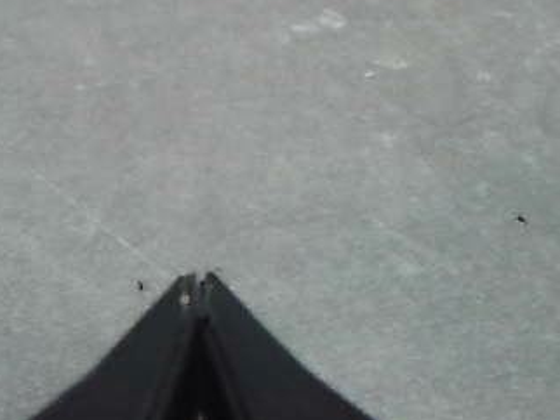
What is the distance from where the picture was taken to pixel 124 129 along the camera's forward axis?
1.126 feet

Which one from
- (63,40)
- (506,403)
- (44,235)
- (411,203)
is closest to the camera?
(506,403)

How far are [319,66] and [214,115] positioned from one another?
0.068 metres

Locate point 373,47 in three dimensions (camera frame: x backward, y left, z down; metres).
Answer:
(-0.407, -0.048, -0.084)

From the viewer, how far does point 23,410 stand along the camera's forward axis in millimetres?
234

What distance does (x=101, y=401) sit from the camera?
8.9 cm

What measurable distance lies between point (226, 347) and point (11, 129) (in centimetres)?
26.7

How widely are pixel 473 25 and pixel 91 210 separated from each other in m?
0.240

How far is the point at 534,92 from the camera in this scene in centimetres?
38.0

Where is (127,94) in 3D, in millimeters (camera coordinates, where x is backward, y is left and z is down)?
(-364, 71, -54)

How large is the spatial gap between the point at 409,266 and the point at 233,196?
0.072 meters

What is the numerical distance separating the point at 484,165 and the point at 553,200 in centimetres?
3.0

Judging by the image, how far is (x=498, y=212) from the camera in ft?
1.026

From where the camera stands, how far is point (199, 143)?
0.338 m

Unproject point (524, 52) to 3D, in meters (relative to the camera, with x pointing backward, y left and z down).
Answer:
(-0.407, -0.122, -0.080)

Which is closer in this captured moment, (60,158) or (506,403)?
(506,403)

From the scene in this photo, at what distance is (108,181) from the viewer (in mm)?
315

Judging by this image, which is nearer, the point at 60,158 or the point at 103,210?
the point at 103,210

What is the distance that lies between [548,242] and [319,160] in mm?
91

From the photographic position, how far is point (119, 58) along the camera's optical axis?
15.34 inches

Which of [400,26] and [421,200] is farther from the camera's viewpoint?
[400,26]

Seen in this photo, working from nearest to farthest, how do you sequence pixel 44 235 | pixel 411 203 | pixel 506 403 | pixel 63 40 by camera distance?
pixel 506 403
pixel 44 235
pixel 411 203
pixel 63 40

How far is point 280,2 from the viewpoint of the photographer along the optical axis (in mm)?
445
